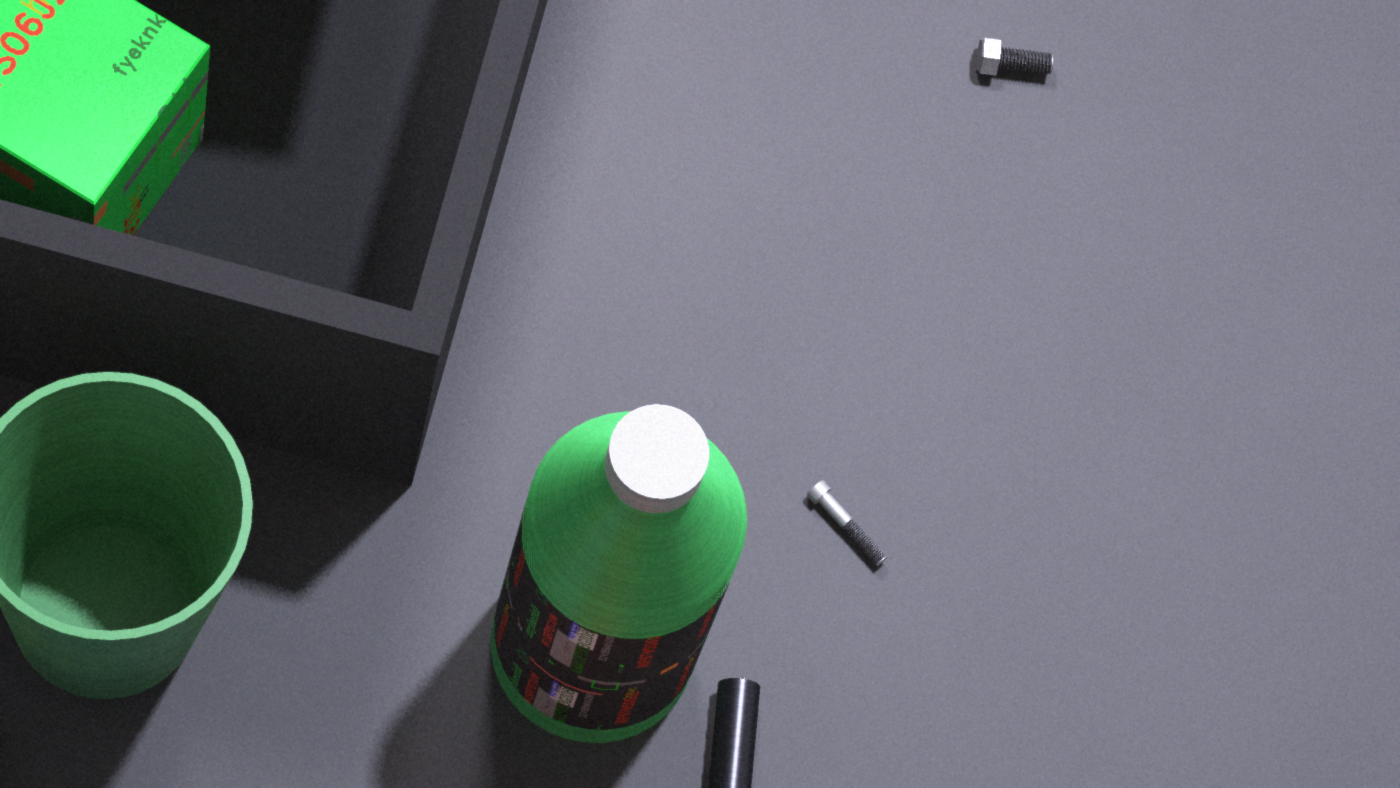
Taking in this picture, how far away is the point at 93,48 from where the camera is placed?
1574 millimetres

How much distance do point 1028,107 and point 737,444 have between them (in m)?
0.169

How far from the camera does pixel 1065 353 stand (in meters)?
1.666

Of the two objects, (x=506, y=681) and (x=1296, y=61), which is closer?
(x=506, y=681)

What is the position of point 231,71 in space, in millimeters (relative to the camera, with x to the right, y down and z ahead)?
(-162, -112, 1661)

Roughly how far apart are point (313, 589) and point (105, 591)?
69 mm

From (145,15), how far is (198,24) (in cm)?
8.6

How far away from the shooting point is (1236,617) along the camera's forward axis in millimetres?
1639

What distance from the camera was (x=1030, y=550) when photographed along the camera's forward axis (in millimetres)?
1638

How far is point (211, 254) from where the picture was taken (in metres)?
1.635

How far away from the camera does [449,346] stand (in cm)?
161.9

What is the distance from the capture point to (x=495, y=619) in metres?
1.584

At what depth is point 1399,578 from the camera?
1.652m

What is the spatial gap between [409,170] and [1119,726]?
1.016 feet

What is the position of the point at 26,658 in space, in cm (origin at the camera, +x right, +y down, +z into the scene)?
(-22.1, 8.7, 157.5)

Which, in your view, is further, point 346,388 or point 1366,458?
point 1366,458
